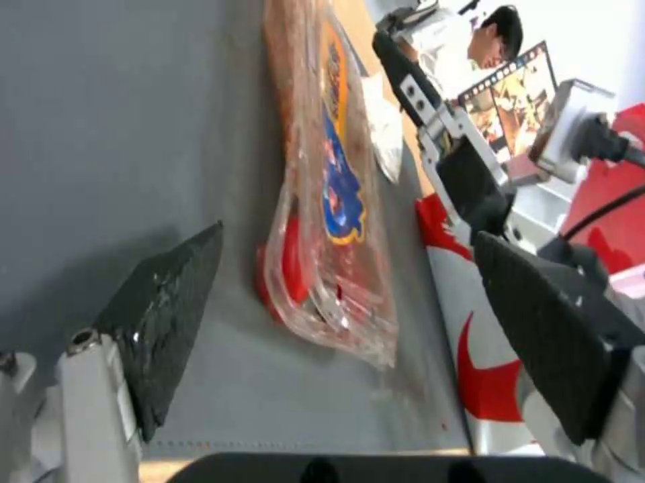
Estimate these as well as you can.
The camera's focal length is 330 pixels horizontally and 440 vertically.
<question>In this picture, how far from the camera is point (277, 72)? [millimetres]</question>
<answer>217</answer>
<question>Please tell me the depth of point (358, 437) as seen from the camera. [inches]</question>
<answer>8</answer>
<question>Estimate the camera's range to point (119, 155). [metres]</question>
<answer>0.12</answer>
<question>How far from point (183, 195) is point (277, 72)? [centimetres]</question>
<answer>11</answer>
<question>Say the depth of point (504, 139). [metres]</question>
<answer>1.42</answer>
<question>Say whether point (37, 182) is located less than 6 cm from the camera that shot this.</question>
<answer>No.</answer>
